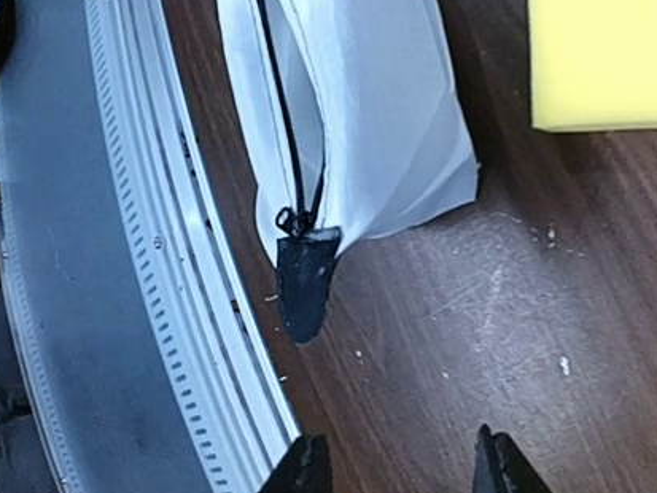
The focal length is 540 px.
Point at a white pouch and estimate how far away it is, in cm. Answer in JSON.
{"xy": [330, 18], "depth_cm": 19.4}
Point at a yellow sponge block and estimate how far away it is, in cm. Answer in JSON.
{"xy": [633, 31], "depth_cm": 19.0}
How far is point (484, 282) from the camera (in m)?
0.255
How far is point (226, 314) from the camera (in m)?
0.359
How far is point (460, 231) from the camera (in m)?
0.262
